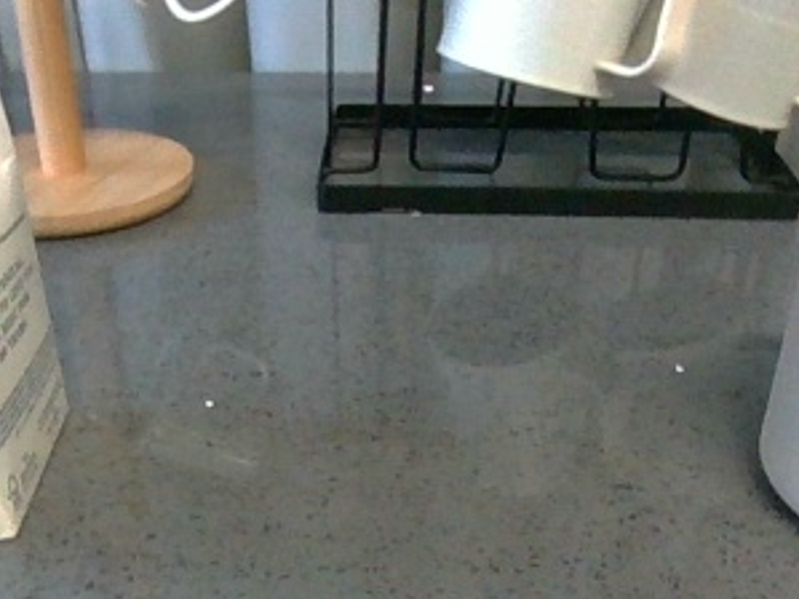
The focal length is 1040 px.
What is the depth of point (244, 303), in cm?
42.5
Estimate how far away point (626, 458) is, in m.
0.337
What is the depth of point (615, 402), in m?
0.367
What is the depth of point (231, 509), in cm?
31.2
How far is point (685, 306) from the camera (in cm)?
42.5
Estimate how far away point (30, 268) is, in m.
0.311
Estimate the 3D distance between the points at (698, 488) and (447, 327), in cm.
12.7
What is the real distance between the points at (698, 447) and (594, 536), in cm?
6.3
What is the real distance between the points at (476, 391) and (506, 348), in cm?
3.4
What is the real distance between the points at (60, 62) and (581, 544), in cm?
33.5
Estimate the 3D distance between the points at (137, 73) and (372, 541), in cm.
51.4
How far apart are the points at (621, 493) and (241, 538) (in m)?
0.117
